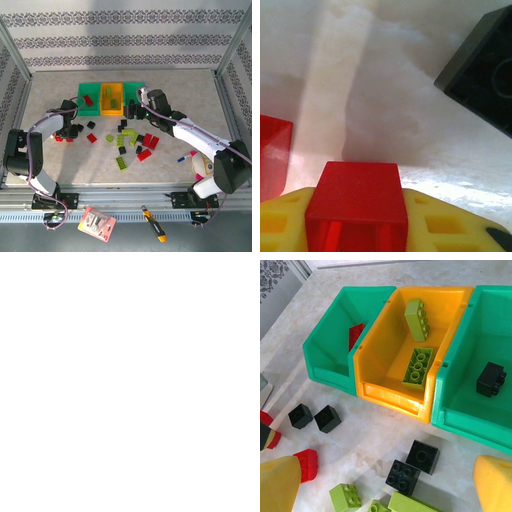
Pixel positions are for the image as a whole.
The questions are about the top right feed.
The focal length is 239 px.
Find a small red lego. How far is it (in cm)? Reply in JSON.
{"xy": [357, 183], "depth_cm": 8.8}
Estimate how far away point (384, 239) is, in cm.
7.0
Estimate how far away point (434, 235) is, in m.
0.060
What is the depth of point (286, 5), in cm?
9.9
